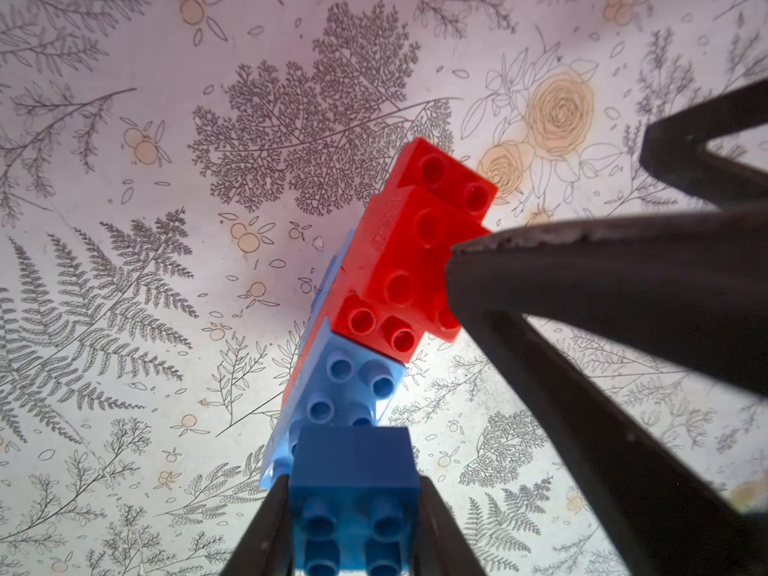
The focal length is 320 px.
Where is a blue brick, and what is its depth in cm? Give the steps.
Position in the image: (355, 486)
Edges: (290, 502), (417, 502)
Size in pixels = 417 - 290 = 127 px
Real size ~ 3.0 cm
Depth = focal length * real size / size in pixels = 320 * 3.0 / 127 = 7.6 cm
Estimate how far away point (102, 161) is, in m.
0.145
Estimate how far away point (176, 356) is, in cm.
17.5
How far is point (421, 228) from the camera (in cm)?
8.9
